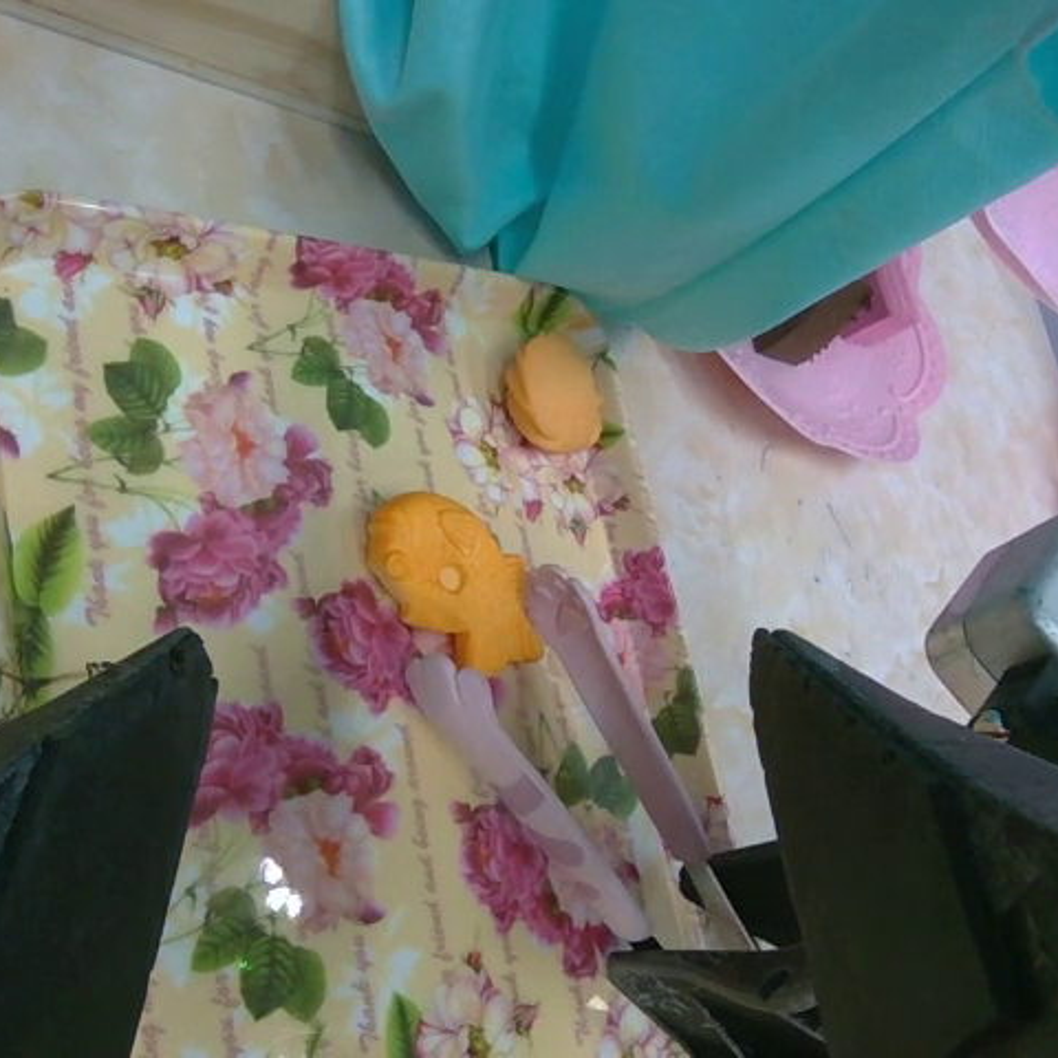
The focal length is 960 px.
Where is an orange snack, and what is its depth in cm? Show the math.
Pixel: (439, 563)
Endpoints: (380, 508), (532, 660)
Apparent size = sqrt((532 - 380)^2 + (660 - 508)^2) = 215 px
Physical size ≈ 6.5 cm
Distance from the camera = focal length * physical size / apparent size = 960 * 6.5 / 215 = 29.0 cm
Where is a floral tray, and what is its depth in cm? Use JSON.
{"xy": [225, 380], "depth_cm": 25.4}
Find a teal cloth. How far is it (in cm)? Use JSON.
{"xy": [693, 155], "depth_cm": 22.6}
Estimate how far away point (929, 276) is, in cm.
59.7
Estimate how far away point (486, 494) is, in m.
0.300
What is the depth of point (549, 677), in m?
0.293
